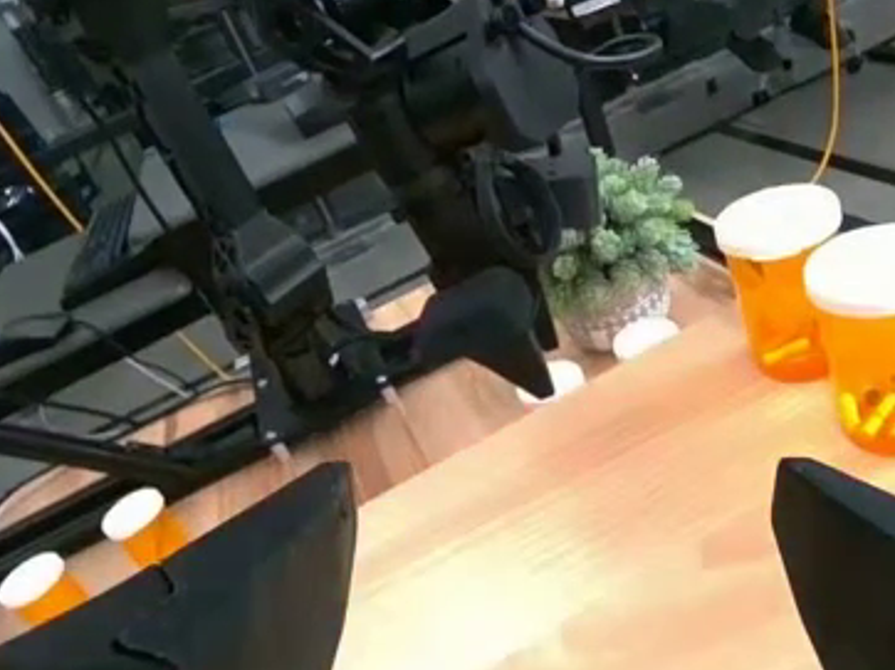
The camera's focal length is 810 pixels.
The left/right gap between the gripper fingers and the white cap seen at (883, 270) measures 10.8 centimeters to the right.
